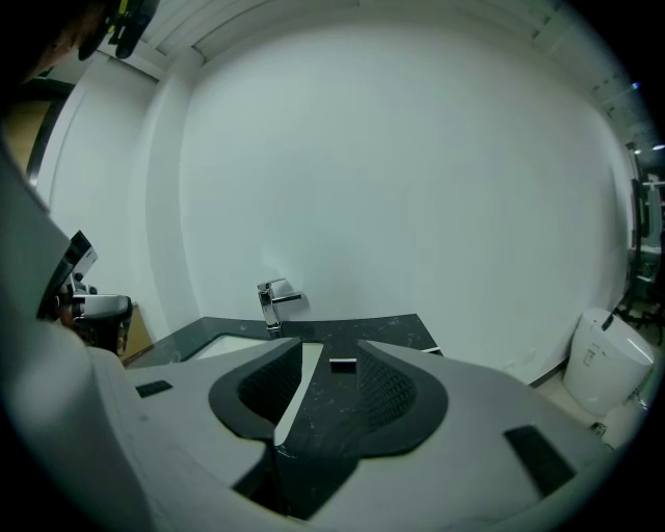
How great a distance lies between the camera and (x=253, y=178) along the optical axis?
528 millimetres

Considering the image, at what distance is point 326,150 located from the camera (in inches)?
18.41

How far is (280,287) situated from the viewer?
0.573 m

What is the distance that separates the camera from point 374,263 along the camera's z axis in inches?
19.48

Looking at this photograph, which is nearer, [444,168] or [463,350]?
[444,168]

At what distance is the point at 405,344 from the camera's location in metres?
0.345

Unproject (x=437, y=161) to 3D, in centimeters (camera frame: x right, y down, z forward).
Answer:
(34.9, -34.4, 40.7)

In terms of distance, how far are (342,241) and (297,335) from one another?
0.337 meters

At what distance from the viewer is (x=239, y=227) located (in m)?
0.569

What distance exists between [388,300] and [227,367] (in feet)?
1.660

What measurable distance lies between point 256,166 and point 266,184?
3.84 inches

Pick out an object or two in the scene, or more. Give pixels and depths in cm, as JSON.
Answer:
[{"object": "squeegee", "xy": [342, 364], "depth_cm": 31.9}]

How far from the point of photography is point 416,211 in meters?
0.447

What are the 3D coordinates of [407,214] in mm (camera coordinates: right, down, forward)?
(237, -160, 454)

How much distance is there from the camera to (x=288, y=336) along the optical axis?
1.571 ft

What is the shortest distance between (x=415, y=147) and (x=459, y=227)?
30.4 cm

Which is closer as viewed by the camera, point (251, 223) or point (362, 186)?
point (362, 186)

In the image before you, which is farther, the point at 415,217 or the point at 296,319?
the point at 296,319
